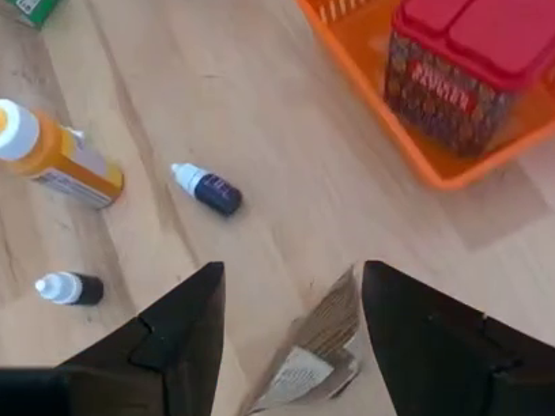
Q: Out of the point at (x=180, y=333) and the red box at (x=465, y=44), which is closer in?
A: the point at (x=180, y=333)
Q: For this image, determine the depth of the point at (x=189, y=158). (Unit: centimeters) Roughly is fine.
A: around 28 cm
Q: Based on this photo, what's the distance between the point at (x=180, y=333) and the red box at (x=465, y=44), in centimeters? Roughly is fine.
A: around 17 cm
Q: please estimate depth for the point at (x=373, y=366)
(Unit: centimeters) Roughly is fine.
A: around 23 cm
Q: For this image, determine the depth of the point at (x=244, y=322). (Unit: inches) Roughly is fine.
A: around 10 in
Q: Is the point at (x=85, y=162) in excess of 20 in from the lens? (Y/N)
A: N
